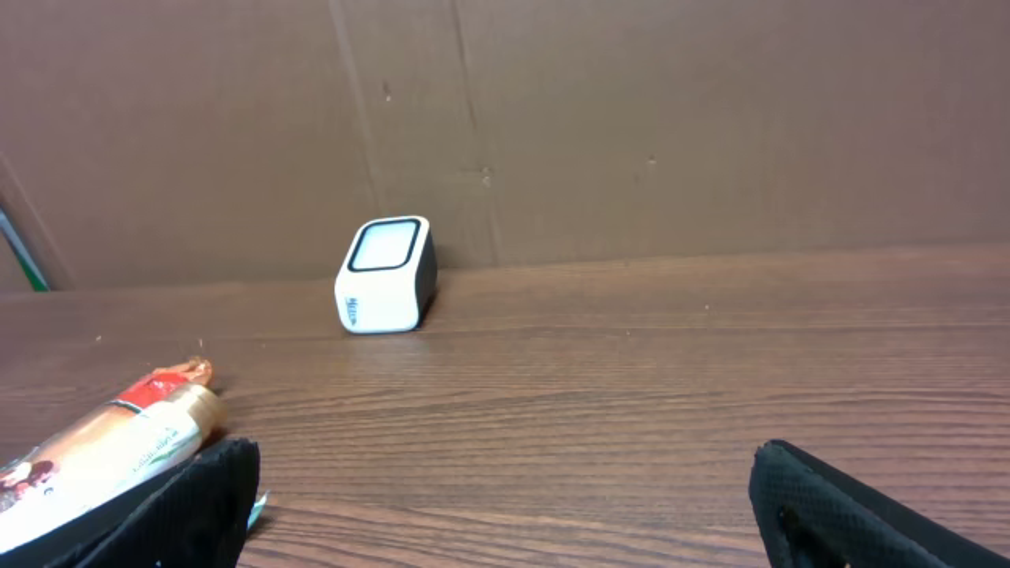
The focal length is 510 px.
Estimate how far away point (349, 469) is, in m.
0.367
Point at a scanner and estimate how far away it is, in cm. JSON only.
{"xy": [389, 276], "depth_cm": 52.5}
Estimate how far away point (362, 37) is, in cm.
58.0
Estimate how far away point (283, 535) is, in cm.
32.2
